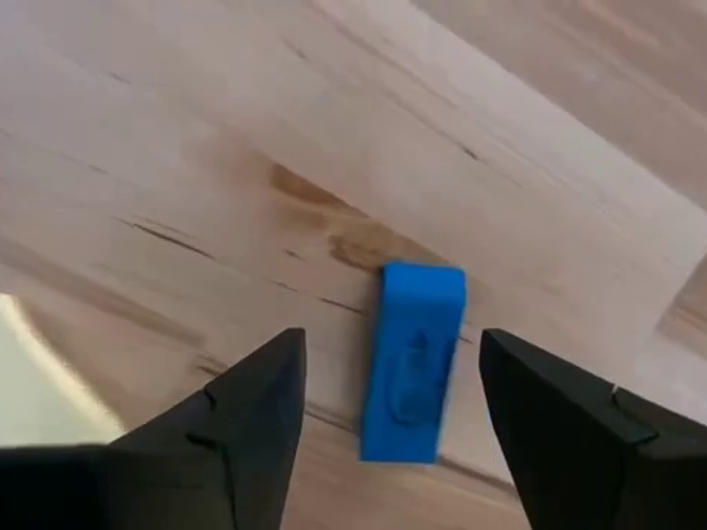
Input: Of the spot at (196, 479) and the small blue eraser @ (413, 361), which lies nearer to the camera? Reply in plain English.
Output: That's the spot at (196, 479).
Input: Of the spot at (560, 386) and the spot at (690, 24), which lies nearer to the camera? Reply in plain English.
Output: That's the spot at (560, 386).
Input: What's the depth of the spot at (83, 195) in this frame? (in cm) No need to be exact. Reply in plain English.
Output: I'd estimate 10 cm.
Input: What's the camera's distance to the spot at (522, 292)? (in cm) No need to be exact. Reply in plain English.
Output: Roughly 12 cm.
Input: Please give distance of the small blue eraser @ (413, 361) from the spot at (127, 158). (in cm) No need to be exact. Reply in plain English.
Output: That's roughly 8 cm.
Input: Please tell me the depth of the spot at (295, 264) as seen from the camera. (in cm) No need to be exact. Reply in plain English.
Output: 11 cm from the camera.
